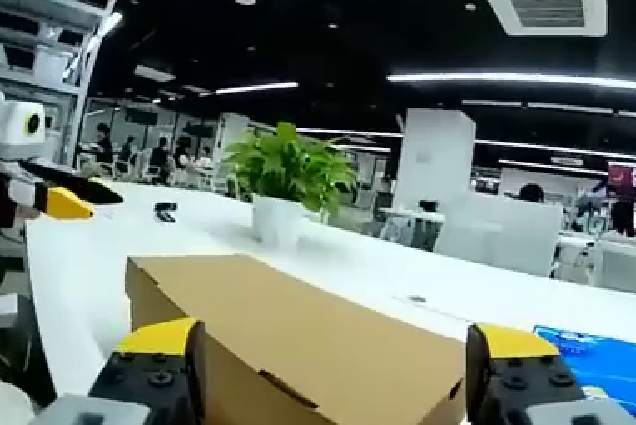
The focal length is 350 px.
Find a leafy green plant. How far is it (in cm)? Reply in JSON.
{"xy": [287, 165], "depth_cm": 90.3}
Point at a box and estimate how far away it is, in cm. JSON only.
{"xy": [335, 395], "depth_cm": 15.0}
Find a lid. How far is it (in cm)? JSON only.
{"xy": [372, 370], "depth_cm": 18.2}
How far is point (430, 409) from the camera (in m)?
0.142
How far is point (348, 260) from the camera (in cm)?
89.4
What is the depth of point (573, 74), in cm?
305.5
